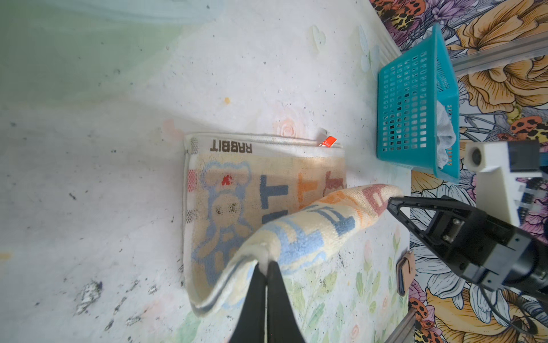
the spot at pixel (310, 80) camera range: 27.3 cm.
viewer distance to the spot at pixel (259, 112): 21.4 cm.
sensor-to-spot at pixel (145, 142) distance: 14.3 cm.
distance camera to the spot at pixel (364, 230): 38.5 cm.
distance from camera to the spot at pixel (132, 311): 13.7 cm.
